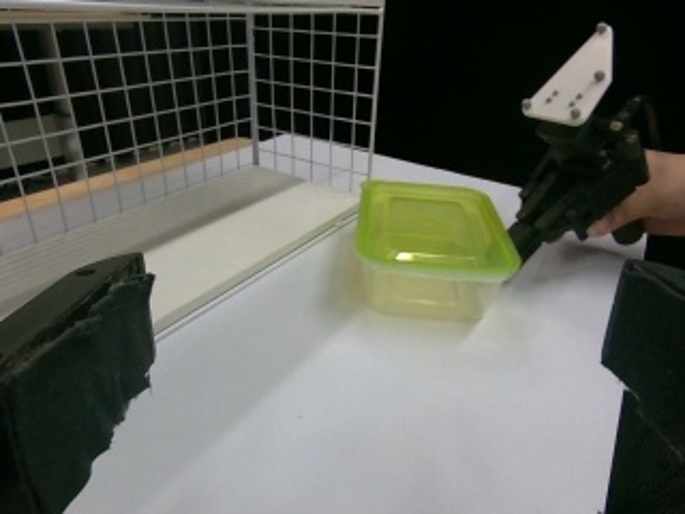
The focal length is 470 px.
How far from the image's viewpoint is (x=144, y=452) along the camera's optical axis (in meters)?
0.22

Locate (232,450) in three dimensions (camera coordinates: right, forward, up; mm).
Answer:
(-54, 226, -95)

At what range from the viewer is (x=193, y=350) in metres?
0.29

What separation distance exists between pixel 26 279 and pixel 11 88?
0.23 metres

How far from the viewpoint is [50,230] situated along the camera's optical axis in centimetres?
38.4

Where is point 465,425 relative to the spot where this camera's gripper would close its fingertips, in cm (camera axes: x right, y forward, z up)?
(5.8, 13.5, -8.2)

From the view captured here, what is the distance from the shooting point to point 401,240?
0.41 metres

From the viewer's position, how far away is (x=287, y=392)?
0.859 ft

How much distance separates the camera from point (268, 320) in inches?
12.58

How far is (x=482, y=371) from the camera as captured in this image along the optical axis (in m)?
0.29

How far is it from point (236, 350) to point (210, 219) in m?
0.17

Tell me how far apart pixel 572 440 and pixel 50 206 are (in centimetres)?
45.7

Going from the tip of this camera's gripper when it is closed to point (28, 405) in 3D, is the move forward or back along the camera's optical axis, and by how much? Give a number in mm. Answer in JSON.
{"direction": "back", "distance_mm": 58}

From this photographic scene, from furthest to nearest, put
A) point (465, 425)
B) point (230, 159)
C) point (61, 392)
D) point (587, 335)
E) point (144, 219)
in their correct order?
point (230, 159), point (144, 219), point (587, 335), point (465, 425), point (61, 392)

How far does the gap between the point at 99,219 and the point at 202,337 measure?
18.7 cm

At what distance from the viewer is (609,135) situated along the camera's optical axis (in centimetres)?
31.3

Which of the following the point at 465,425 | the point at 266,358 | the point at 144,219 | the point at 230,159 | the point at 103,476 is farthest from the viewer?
the point at 230,159

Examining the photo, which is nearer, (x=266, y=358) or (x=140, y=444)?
(x=140, y=444)

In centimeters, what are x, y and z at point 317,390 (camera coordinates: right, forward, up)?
(-1.4, 26.5, -7.7)

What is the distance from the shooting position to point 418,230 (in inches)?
16.30

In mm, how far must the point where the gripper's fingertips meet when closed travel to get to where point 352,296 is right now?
239

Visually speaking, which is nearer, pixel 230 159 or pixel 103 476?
pixel 103 476

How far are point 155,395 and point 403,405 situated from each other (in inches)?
5.43

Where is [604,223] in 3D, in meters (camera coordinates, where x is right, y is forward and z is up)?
(0.203, 0.362, 0.026)

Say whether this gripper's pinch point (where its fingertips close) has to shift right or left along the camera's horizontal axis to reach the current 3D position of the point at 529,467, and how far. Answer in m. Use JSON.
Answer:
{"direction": "right", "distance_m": 0.084}

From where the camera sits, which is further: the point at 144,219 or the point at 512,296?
the point at 144,219

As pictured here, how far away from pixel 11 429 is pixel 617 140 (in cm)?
36.2
